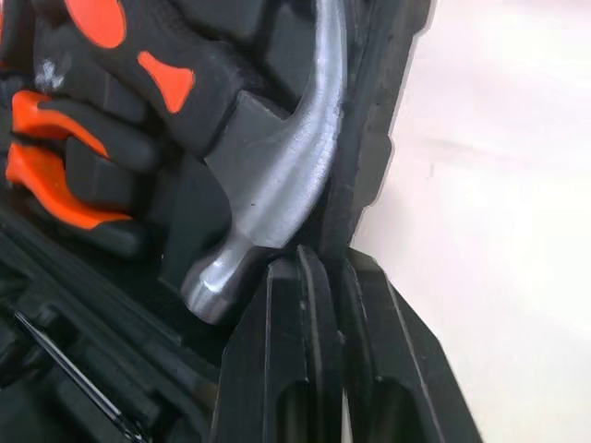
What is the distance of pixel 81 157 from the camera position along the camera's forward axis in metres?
0.145

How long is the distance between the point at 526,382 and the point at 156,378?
11.6 centimetres

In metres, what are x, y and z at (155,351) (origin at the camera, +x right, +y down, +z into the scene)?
(-0.045, 0.041, 0.116)

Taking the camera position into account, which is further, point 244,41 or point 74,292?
point 74,292

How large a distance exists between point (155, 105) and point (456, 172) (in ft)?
0.422

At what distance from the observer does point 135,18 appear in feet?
0.371

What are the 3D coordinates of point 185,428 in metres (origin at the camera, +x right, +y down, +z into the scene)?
(-0.033, 0.062, 0.109)

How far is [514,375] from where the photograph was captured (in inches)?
4.41

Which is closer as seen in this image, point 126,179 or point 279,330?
point 279,330

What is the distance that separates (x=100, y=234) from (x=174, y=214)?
0.032m

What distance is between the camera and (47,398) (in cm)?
12.9

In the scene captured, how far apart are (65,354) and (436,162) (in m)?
0.175

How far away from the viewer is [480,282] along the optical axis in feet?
0.433

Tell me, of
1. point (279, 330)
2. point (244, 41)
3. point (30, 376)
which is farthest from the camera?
point (30, 376)

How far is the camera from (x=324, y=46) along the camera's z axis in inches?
3.23

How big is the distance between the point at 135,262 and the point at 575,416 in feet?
0.503

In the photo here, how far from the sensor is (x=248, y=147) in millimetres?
97

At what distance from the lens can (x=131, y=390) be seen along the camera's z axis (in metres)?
0.121

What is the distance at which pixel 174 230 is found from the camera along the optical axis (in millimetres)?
134

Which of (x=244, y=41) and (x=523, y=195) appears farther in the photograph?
(x=523, y=195)

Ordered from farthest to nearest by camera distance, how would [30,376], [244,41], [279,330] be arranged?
[30,376], [244,41], [279,330]

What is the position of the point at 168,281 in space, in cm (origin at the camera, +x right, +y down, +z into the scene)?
(-4.7, 2.2, 13.5)

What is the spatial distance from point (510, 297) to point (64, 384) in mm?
163
